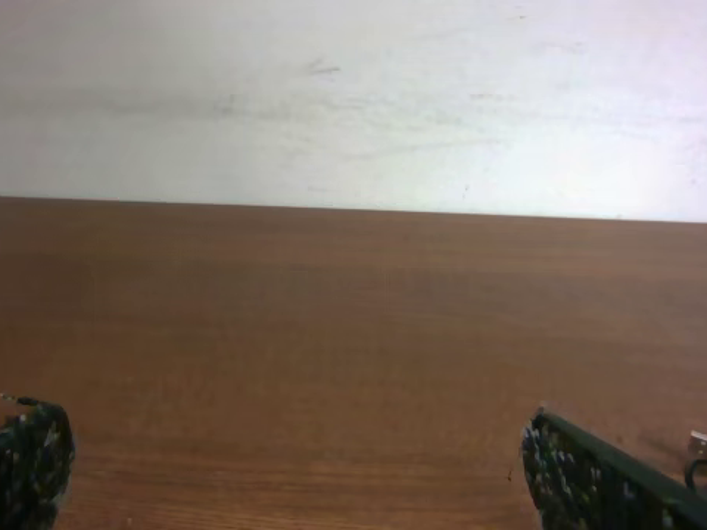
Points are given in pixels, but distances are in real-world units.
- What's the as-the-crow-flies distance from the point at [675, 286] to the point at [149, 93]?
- Close to 0.603 m.
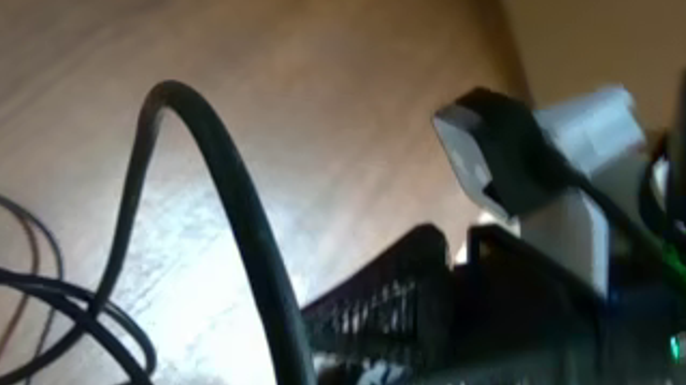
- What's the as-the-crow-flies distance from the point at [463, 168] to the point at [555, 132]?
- Close to 0.045 m.
